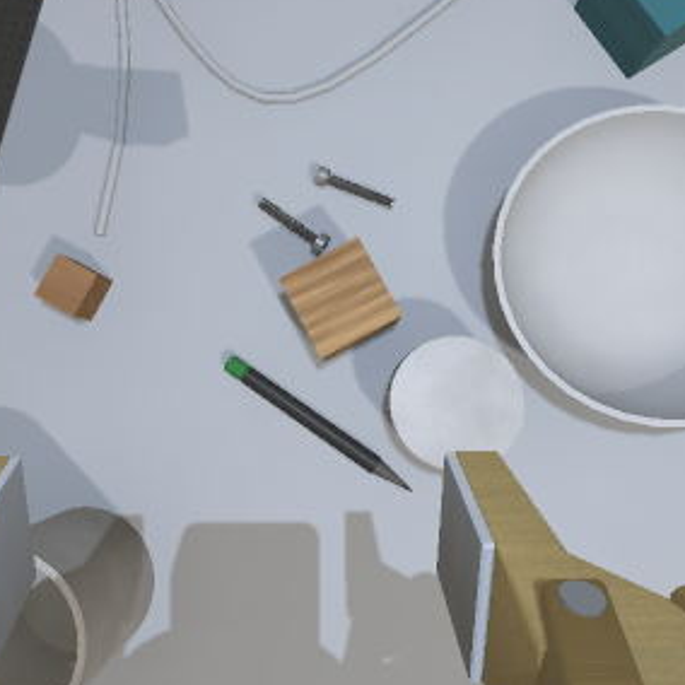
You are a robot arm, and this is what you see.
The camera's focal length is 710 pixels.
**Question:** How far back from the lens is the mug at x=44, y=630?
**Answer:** About 34.4cm

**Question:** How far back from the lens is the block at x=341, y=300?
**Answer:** About 31.2cm

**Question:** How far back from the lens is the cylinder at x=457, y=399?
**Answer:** About 31.3cm

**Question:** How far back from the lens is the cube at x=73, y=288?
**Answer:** About 33.2cm

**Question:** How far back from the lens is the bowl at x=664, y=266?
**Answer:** About 34.4cm

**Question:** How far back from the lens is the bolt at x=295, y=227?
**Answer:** About 34.6cm

